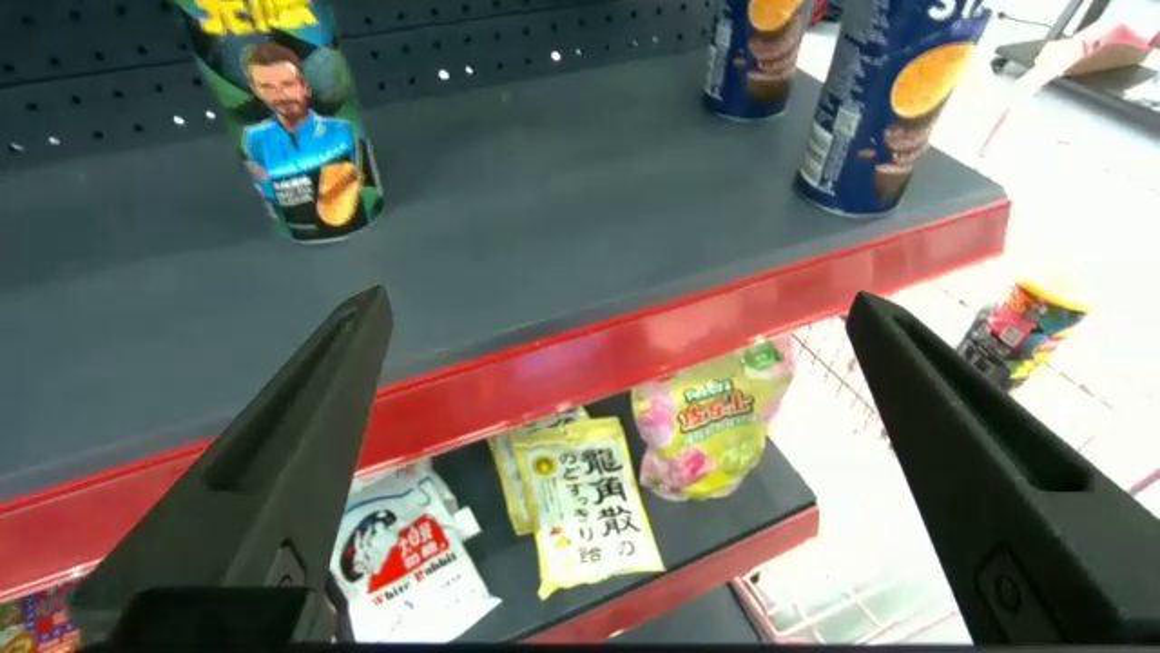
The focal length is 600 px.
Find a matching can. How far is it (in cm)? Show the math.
Location: (754, 48)
Edges: (708, 52), (795, 63)
Size in pixels = √((795 - 708)² + (63 - 52)²) = 88 px
Actual size ≈ 6.3 cm
Depth = focal length × actual size / size in pixels = 600 × 6.3 / 88 = 43.0 cm
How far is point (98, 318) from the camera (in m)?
0.307
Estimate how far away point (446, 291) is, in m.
0.316
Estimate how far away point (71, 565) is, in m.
0.246
